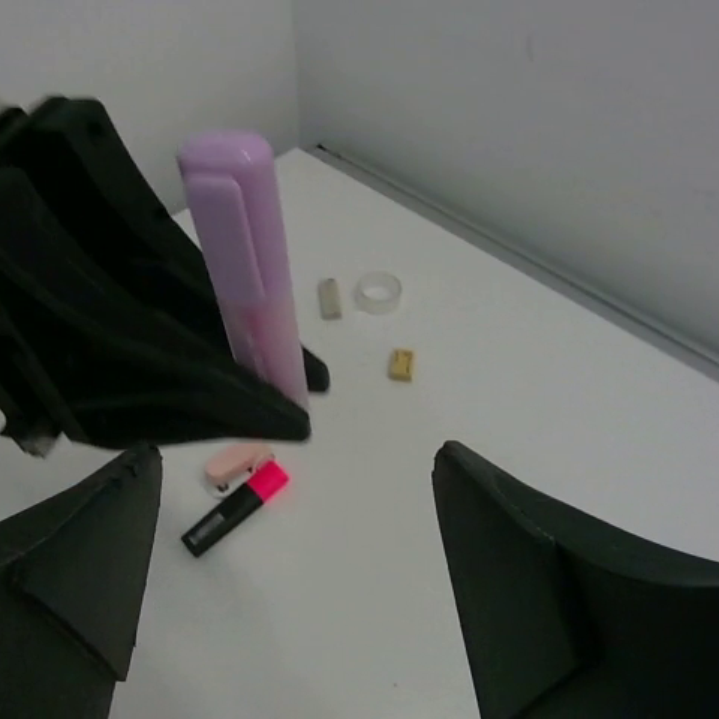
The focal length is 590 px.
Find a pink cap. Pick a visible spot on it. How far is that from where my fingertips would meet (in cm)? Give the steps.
Where the fingertips would meet: at (297, 456), depth ≈ 14.9 cm
Pink cap: at (270, 478), depth ≈ 52.0 cm
Ahead = object depth − fingertip depth = 52.0 − 14.9 = 37.1 cm
Right of the fingertips ≈ -2.9 cm
Down from the fingertips ≈ 7.8 cm
Total distance = √(ahead² + right² + down²) = √(37.1² + (-2.9)² + 7.8²) = 38.0 cm
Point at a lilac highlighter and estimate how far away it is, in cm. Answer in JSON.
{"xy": [226, 168], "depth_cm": 14.0}
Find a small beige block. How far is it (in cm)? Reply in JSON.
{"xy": [403, 358], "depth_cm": 60.1}
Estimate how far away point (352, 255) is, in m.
0.72
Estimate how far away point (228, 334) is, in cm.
18.5
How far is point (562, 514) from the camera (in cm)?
9.5
